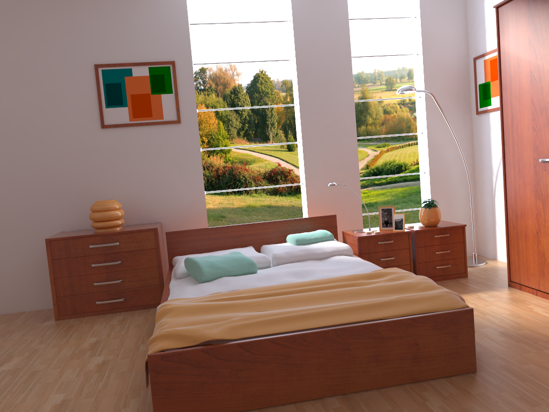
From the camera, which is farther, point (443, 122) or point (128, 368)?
point (443, 122)

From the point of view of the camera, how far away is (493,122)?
13.7 ft

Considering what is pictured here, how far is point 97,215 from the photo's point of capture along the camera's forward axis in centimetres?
362

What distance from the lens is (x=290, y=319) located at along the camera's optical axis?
2112 mm

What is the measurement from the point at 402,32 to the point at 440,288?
4639 millimetres

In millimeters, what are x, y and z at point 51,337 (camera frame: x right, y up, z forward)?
(-1487, -875, 3174)

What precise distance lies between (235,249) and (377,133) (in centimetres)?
330

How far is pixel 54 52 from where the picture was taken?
381 cm

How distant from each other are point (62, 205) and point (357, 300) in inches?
106

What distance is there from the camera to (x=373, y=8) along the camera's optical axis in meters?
6.13

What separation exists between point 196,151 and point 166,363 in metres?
2.43

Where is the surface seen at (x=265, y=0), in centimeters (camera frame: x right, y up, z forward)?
(-12, 265, 613)

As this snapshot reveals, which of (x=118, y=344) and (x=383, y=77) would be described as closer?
(x=118, y=344)

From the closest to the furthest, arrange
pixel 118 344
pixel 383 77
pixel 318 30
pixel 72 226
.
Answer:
pixel 118 344
pixel 72 226
pixel 318 30
pixel 383 77

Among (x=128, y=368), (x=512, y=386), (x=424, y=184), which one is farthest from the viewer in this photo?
(x=424, y=184)

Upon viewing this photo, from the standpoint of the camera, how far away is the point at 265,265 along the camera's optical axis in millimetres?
3375

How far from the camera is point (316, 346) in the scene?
2.01 m

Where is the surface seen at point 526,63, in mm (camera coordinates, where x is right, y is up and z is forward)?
(1626, 923, 3072)

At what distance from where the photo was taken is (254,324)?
208 centimetres

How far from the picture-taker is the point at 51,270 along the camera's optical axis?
3520mm

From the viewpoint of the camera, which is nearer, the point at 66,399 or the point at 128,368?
the point at 66,399

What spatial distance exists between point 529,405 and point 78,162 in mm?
3500

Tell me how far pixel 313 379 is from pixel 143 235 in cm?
205
